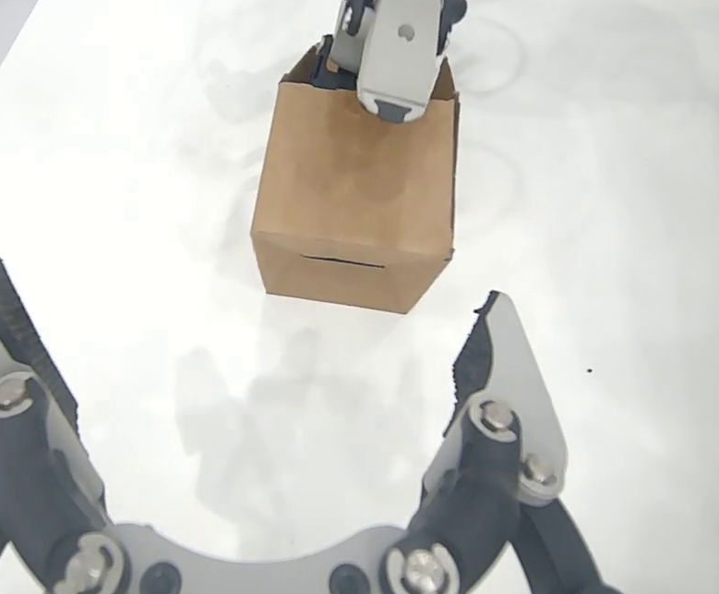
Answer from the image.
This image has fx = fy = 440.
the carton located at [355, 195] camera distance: 186 millimeters.
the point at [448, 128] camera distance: 200 millimeters.
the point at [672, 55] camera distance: 347 millimeters.
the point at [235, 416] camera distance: 228 millimeters.
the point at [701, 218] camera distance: 305 millimeters.
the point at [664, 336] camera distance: 276 millimeters.
